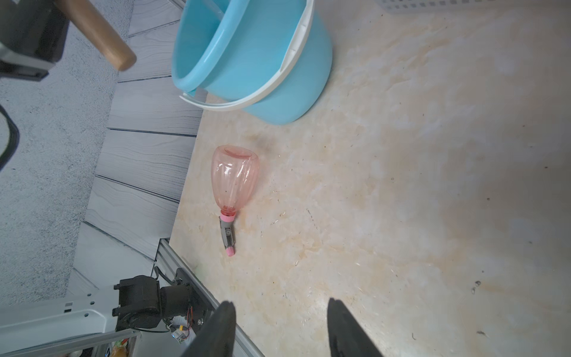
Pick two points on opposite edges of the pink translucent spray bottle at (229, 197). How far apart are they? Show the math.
Real span ≈ 17.4 cm
Edge pixels: (222, 236), (238, 147)
Span in the image = √((238 − 222)² + (236 − 147)²) = 90 px
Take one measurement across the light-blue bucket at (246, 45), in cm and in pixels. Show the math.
Real span ≈ 23.0 cm
Edge pixels: (172, 62), (331, 62)
Span in the image = 331 − 172 = 159 px
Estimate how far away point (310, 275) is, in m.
0.277
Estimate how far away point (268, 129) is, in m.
0.396
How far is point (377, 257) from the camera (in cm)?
22.4
